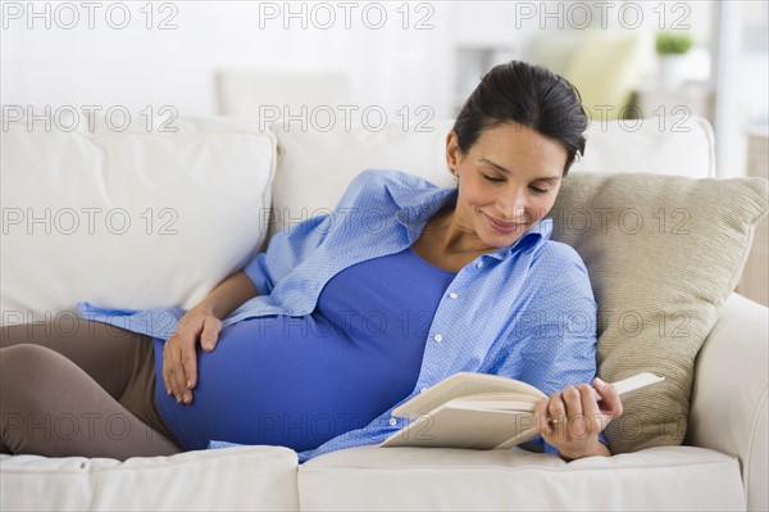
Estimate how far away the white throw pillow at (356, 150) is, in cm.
225.3
